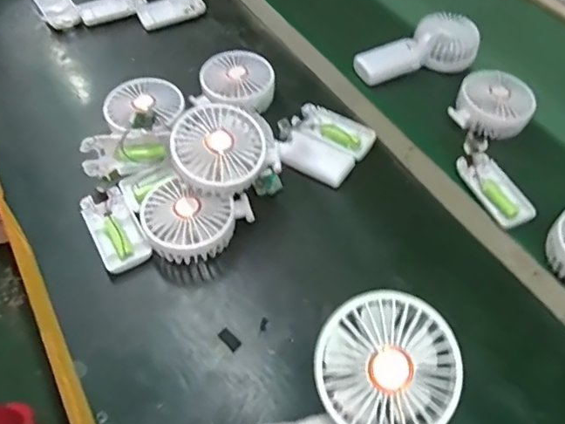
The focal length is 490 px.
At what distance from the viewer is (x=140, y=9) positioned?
718 mm

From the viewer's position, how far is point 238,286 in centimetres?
47.9

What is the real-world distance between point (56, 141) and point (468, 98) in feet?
1.608

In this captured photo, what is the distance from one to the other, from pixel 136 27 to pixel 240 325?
0.488 m

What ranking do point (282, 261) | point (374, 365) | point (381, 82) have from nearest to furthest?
point (374, 365)
point (282, 261)
point (381, 82)

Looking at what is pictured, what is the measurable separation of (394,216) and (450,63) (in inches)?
11.09

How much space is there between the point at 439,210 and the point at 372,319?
0.225 meters

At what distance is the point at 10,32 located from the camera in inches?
26.53

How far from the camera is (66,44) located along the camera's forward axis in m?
0.677

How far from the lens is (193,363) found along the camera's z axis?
431 millimetres

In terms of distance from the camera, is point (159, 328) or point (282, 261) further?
point (282, 261)

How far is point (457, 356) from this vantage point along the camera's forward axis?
30.4cm

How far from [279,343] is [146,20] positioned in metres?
0.523

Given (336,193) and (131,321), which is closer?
(131,321)

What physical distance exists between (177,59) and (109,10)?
0.135 metres

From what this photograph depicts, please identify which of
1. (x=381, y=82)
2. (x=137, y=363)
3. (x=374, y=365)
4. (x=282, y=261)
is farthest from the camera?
(x=381, y=82)

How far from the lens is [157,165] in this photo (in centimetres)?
53.7

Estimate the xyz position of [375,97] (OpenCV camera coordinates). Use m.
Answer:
(0.124, -0.153, 0.648)

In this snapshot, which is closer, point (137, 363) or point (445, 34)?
point (137, 363)

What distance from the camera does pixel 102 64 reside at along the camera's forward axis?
66.8 centimetres

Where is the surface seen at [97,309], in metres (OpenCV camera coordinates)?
(-0.168, 0.088, 0.452)

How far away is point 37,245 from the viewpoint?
48.4 centimetres

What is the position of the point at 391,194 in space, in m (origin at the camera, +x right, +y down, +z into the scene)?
(0.116, -0.018, 0.516)
